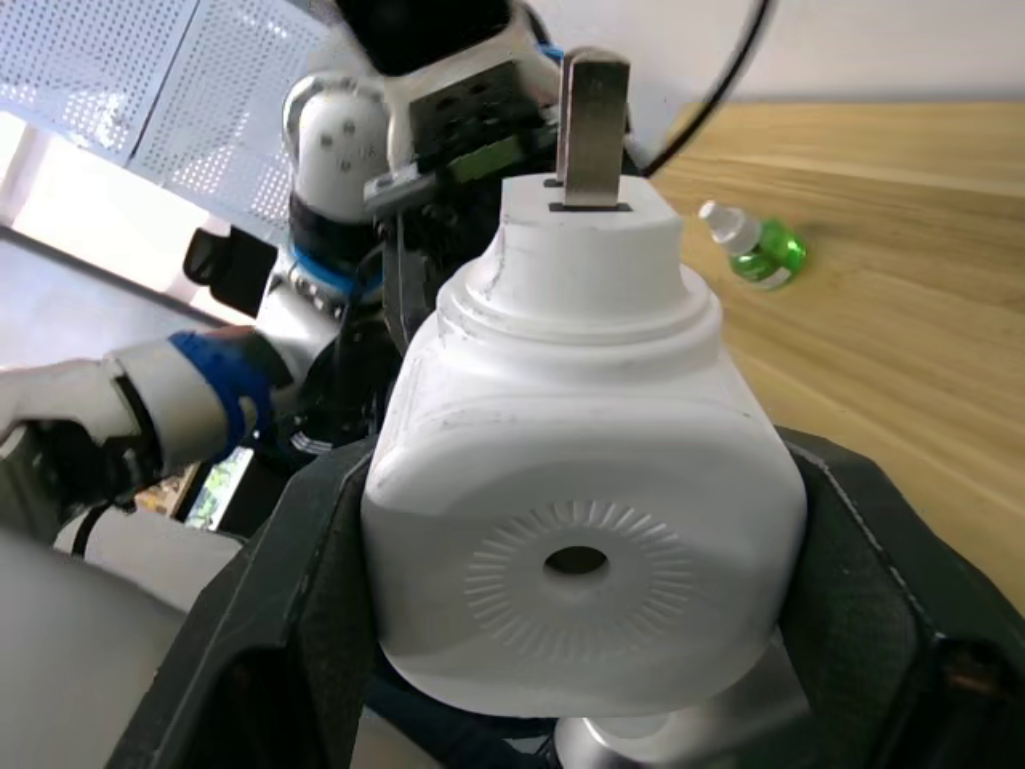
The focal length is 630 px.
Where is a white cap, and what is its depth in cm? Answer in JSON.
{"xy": [734, 228], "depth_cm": 41.3}
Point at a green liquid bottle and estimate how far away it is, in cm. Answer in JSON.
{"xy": [766, 252], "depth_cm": 41.8}
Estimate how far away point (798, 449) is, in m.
0.083
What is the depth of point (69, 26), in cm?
106.8
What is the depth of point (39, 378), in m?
0.263
